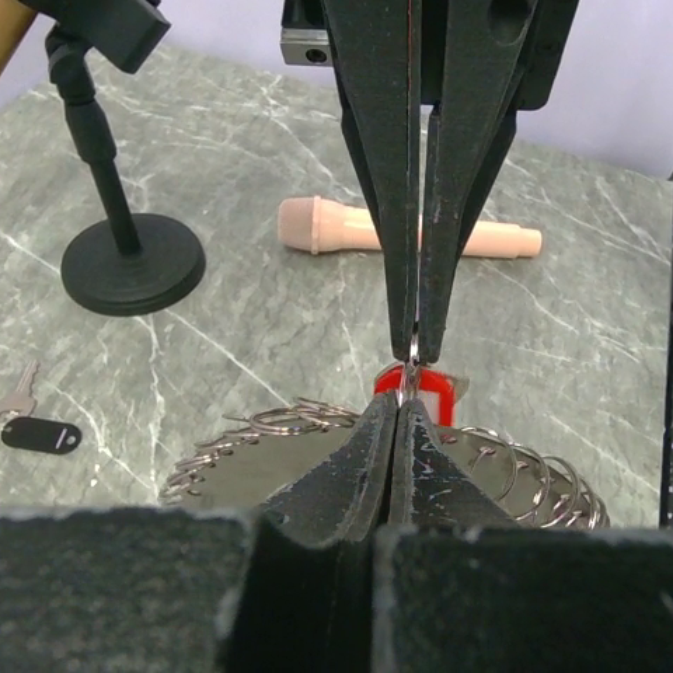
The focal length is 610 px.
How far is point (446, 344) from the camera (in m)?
0.49
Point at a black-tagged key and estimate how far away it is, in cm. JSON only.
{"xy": [41, 435], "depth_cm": 39.5}
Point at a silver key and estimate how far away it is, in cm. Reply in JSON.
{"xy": [17, 405], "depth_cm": 41.0}
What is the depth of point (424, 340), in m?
0.15
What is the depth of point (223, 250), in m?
0.53
